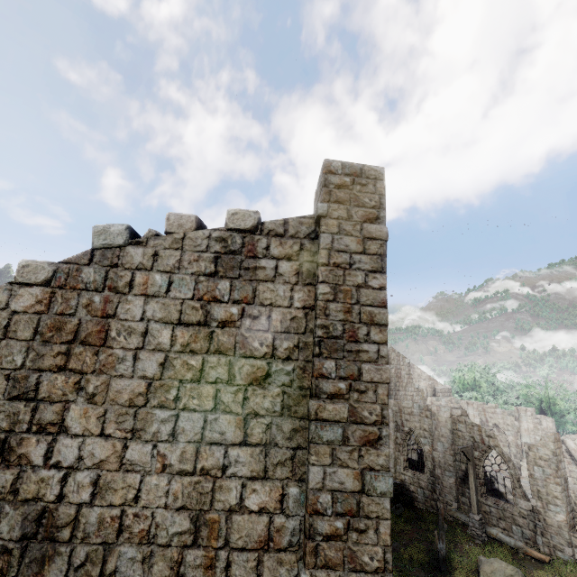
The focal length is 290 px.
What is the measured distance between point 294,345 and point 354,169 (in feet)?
12.4

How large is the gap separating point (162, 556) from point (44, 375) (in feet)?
11.2

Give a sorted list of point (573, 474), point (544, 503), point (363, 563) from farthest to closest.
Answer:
point (573, 474)
point (544, 503)
point (363, 563)

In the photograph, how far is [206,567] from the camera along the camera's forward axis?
4.31 metres

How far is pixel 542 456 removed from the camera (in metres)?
15.6

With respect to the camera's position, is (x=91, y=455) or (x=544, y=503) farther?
(x=544, y=503)

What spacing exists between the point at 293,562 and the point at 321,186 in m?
6.52

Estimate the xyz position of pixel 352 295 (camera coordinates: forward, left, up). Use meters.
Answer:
(5.28, -1.18, -0.12)

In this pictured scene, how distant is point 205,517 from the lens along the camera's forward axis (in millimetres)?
4484

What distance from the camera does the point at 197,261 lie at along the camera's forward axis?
5.51m

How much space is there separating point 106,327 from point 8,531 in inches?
124

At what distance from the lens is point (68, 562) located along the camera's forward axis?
4207 millimetres

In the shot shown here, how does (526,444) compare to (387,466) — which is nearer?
(387,466)

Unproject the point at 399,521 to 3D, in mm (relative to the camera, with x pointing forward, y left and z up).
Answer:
(17312, -6682, -13985)

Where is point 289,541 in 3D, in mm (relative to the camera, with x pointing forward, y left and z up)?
(4480, -21, -3927)

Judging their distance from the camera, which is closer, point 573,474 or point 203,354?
point 203,354

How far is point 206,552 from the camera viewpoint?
172 inches

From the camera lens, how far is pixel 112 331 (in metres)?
5.09

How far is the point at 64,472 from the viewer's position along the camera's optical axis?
4508 mm

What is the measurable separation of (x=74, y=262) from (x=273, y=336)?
393 cm

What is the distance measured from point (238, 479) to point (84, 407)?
279 centimetres

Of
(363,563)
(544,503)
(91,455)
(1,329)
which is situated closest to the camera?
(363,563)

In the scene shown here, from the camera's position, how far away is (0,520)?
4.29 metres
